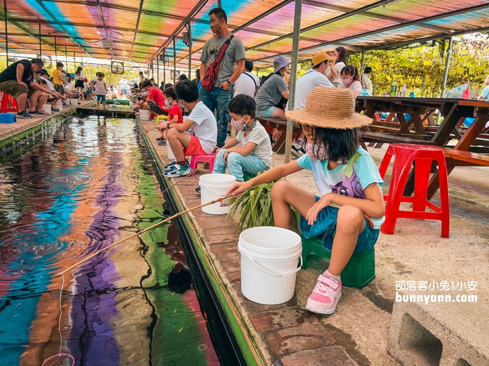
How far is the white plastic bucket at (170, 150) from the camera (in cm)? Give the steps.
Opposite edges: (167, 139), (175, 159)
True size: about 33.1 cm
Apparent size = sqrt((175 - 167)^2 + (159 - 139)^2) = 22 px
Focal length: about 350 px
Distance = focal length * true size / apparent size = 350 * 33.1 / 22 = 526.6 cm
